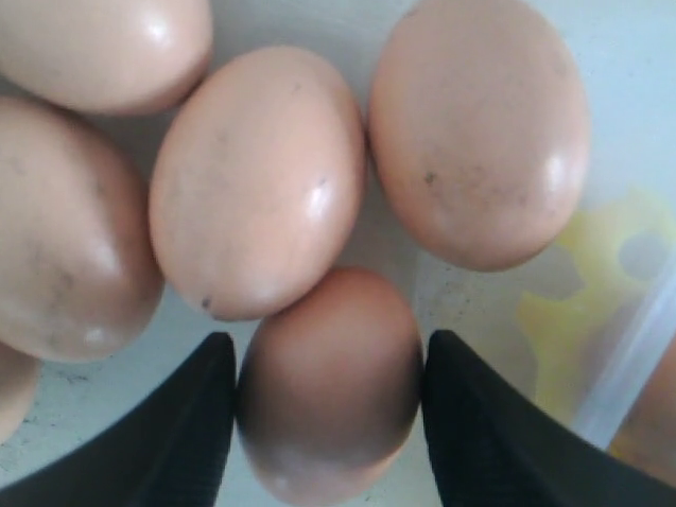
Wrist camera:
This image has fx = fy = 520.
* **distance from camera to the point at (167, 186):** 3.8 inches.
* **range to the point at (69, 434):** 6.3 inches.
* **the point at (153, 198) distance from the point at (69, 434):** 3.9 inches.
* **d_depth(the point at (620, 70), the point at (139, 476)):** 2.4 inches.
* **the point at (508, 27) range from camera:** 3.6 inches.
* **depth at the point at (81, 476):** 2.6 inches.
* **depth to the point at (153, 198):** 3.9 inches.
* **spatial distance the point at (139, 476) to the point at (167, 186):** 2.0 inches.
